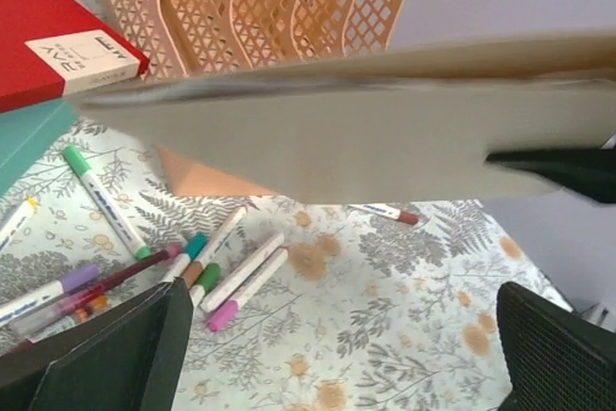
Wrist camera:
forward distance from the jaw tips along the tool axis to the beige folder - 0.111 metres
the beige folder lateral side vs the fingertips - Right
